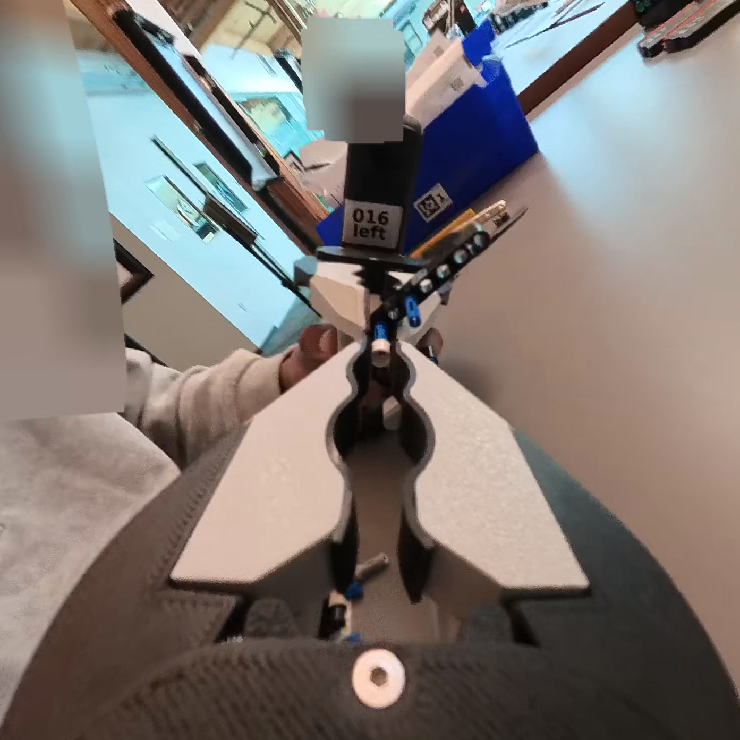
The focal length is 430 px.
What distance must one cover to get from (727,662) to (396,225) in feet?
0.87

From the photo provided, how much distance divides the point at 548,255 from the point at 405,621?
0.849 feet

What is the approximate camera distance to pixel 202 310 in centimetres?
429.3

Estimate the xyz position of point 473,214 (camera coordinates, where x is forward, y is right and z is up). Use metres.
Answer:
(0.487, 0.117, 0.175)

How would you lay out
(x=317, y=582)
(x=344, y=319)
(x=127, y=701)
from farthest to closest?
(x=344, y=319), (x=317, y=582), (x=127, y=701)

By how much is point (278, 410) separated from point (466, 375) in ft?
0.63

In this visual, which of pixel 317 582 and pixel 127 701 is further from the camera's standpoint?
pixel 317 582

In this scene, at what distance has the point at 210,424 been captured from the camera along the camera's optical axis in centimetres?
36.8

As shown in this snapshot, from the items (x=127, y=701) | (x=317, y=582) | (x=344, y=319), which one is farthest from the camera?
(x=344, y=319)

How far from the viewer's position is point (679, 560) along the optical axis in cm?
12.4

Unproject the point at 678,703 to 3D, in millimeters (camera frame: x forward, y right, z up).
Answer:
(49, 37, -40)

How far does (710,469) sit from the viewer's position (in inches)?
5.37

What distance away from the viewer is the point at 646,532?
0.446 feet

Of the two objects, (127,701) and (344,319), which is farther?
(344,319)

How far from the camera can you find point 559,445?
0.606 feet

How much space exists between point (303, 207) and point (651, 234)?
73.12 inches

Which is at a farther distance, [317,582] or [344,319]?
[344,319]

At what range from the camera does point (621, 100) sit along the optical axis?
0.43 meters

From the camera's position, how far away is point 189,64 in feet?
2.95

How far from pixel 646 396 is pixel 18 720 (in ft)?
0.65

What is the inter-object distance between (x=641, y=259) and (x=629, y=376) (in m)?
0.09

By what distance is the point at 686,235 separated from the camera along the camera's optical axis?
0.732 feet

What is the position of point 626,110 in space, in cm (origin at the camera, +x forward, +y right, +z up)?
(40.2, 24.0, 24.3)
